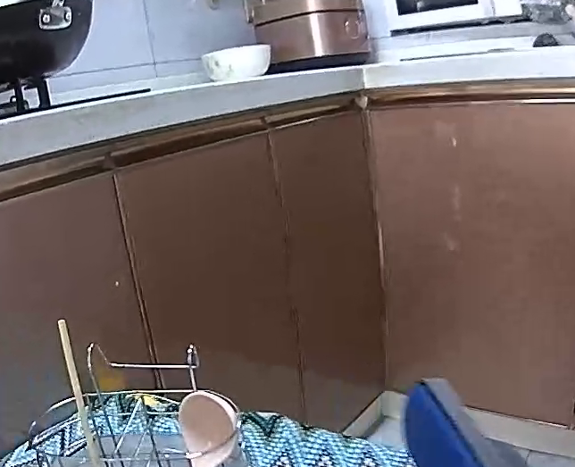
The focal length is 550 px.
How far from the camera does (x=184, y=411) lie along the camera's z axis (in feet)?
1.17

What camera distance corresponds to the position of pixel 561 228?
35.08 inches

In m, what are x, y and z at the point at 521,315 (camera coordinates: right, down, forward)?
(0.454, 0.155, 0.984)

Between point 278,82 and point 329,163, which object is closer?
point 278,82

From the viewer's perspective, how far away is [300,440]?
50.0 centimetres

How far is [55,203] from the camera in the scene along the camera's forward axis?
0.55m

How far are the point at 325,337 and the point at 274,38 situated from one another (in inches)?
33.18

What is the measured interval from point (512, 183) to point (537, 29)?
607mm

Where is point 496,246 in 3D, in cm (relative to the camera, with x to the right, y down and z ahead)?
(39.3, 2.3, 97.9)

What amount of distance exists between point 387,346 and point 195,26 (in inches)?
38.43

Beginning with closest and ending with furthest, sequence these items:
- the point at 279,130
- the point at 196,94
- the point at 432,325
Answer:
the point at 196,94
the point at 279,130
the point at 432,325

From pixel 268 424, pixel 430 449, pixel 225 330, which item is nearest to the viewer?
pixel 430 449

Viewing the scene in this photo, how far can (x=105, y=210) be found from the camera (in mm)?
605

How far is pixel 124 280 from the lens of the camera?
0.63m

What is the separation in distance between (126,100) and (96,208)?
5.12 inches

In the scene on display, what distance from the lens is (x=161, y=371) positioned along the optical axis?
2.261 feet

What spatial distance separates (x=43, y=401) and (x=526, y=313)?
2.766ft

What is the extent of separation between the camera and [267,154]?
83.0 cm

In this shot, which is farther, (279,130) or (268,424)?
(279,130)

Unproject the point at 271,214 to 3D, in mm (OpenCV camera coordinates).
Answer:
(-24, -29, 849)

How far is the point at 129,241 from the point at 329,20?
3.233 ft

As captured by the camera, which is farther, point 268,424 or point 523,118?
point 523,118

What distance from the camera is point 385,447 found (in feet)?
1.57
